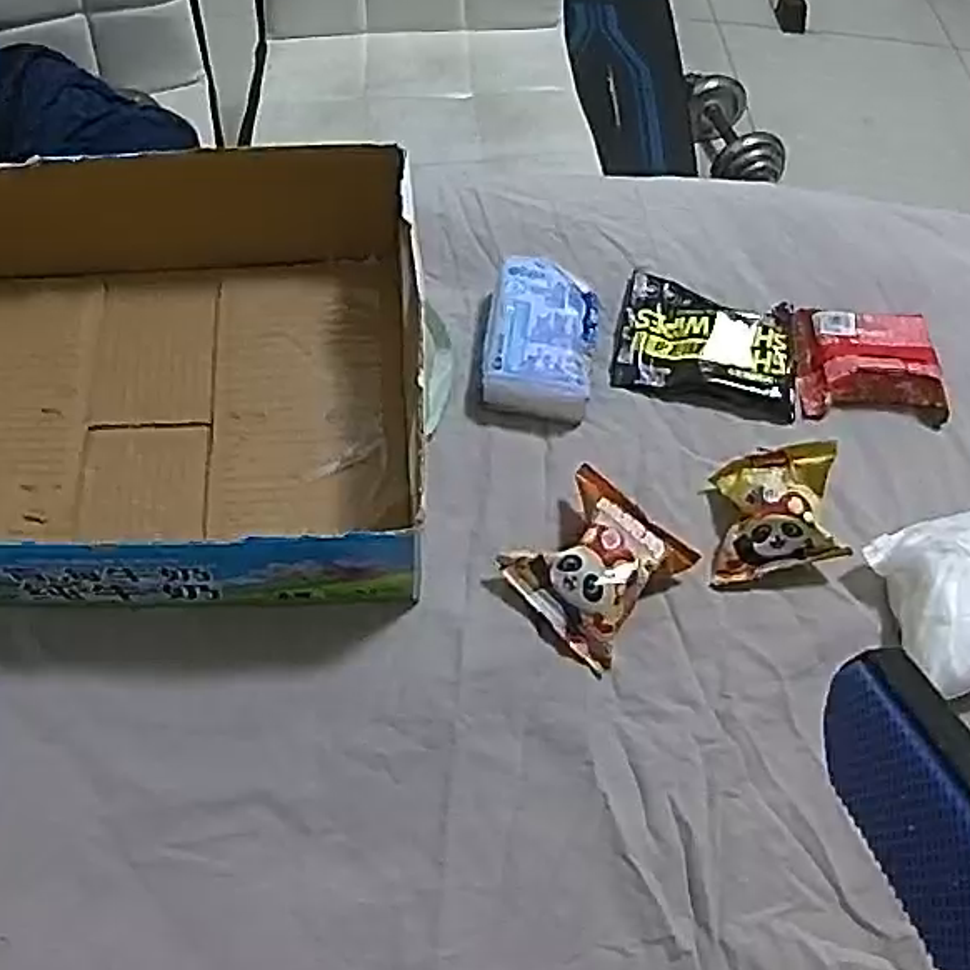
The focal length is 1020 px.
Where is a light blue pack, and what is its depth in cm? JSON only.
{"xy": [539, 345], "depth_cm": 62.1}
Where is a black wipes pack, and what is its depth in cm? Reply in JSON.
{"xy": [702, 345], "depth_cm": 64.6}
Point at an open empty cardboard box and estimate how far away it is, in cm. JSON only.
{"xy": [125, 392], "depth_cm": 63.8}
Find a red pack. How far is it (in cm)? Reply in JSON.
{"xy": [872, 365], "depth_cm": 62.1}
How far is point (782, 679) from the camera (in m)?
0.534
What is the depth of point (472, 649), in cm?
54.6
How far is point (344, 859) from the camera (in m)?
0.479
